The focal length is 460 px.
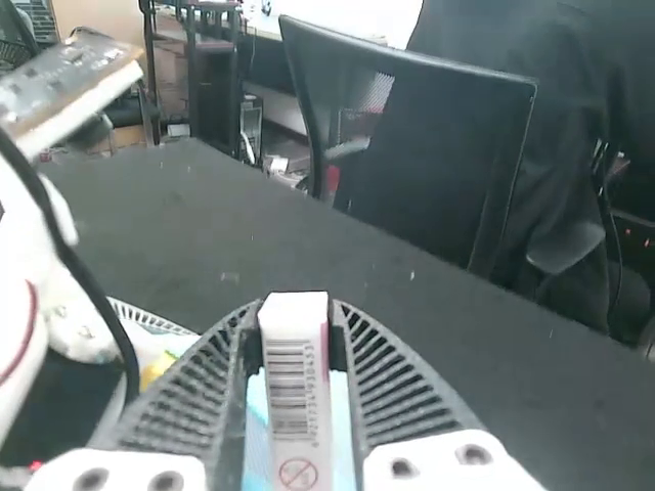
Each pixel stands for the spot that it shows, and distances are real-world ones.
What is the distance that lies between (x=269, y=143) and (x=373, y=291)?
205.8cm

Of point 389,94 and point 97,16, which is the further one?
point 97,16

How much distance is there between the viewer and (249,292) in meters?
0.41

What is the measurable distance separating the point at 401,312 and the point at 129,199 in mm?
322

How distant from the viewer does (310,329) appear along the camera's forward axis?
12.0 cm

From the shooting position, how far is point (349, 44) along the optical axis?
659 mm

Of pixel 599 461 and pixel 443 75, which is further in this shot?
pixel 443 75

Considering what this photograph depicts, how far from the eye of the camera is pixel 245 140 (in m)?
2.11

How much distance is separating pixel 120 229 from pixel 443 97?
422 millimetres

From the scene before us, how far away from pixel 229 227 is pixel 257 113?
1.74 meters

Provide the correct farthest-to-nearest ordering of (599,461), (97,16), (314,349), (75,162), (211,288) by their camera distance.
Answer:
(97,16) → (75,162) → (211,288) → (599,461) → (314,349)

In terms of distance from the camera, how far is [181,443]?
0.266 feet

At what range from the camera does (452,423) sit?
3.39 inches

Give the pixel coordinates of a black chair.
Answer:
[430, 153]

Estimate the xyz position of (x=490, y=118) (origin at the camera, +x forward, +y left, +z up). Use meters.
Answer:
(0.580, -0.211, 0.153)

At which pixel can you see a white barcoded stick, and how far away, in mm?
(295, 378), 125 mm

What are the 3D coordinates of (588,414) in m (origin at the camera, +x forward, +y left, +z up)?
(0.344, -0.198, -0.129)

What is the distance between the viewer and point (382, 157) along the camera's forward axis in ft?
2.35

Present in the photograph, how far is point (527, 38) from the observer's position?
1.971ft
